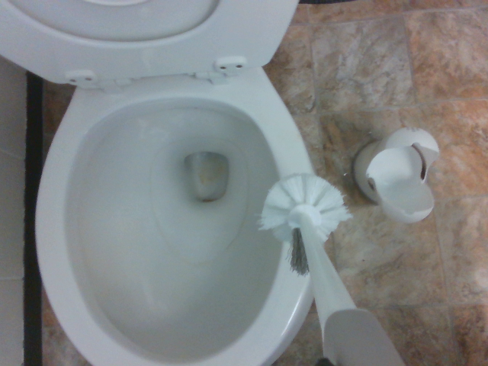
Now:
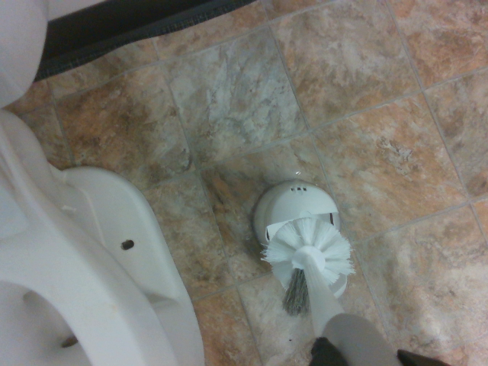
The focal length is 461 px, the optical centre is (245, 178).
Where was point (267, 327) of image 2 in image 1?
[346, 247]
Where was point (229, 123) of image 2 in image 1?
[351, 84]
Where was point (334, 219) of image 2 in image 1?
[425, 172]
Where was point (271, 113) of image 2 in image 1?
[388, 83]
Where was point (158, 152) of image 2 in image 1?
[290, 92]
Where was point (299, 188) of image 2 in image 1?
[413, 128]
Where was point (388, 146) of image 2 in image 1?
[479, 132]
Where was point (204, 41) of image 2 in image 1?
[347, 17]
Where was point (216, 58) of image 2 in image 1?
[353, 31]
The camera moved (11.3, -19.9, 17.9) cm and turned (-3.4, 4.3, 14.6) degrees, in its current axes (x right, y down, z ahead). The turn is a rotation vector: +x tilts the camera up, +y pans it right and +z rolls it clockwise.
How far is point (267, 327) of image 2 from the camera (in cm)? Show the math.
In image 1: (346, 247)
Lens distortion: small
Without the rotation = (346, 247) rotated by (3.4, -4.3, -14.6) degrees = (321, 196)
Parallax in y = 196 - 327 = -131 px
Pixels from centre = 196 - 178 = 18 px
Depth = (focal length · move down - pixels from centre · move ahead) / parallax = (461 · (-19.9) - 18 · 17.9) / (-131) = (-9173.9 - 322.2) / (-131) = -9496.1 / (-131) = 72.5 cm
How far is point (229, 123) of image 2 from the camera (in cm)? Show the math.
In image 1: (351, 84)
Lens distortion: small
Without the rotation = (351, 84) rotated by (3.4, -4.3, -14.6) degrees = (286, 37)
Parallax in y = 37 - 123 = -86 px
Pixels from centre = 37 - 178 = -141 px
Depth = (focal length · move down - pixels from centre · move ahead) / parallax = (461 · (-19.9) - (-141) · 17.9) / (-86) = (-9173.9 - (-2523.9)) / (-86) = -6650 / (-86) = 77.3 cm
